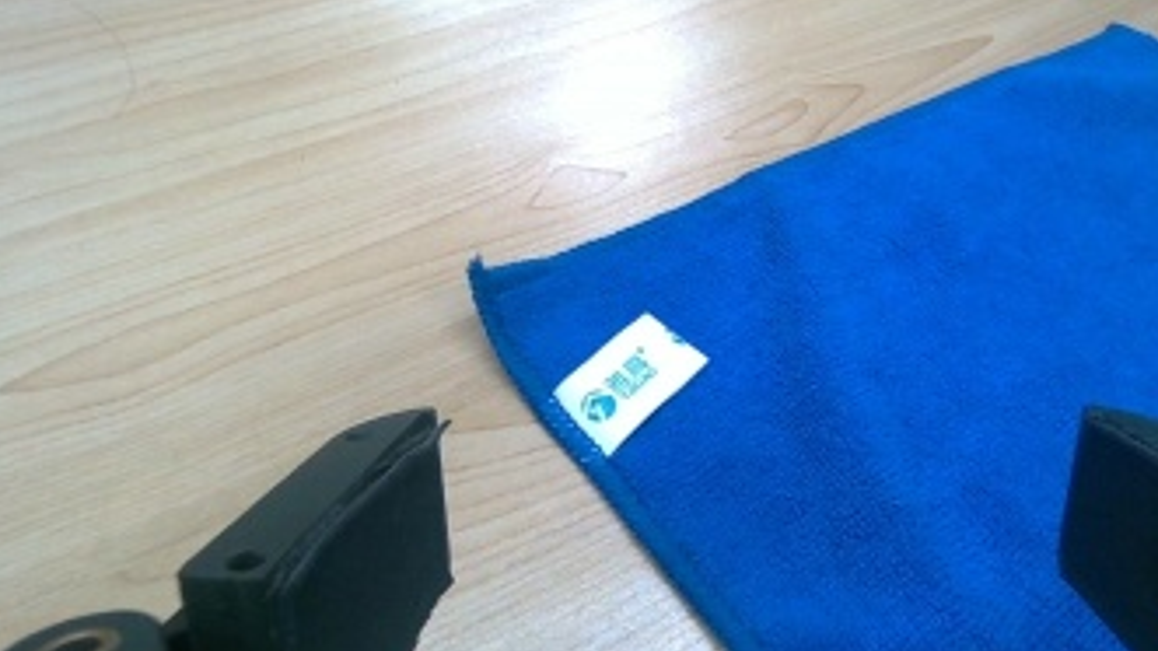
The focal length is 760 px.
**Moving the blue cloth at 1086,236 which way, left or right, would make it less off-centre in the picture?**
left

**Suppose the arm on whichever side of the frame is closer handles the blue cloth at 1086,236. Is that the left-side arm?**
no

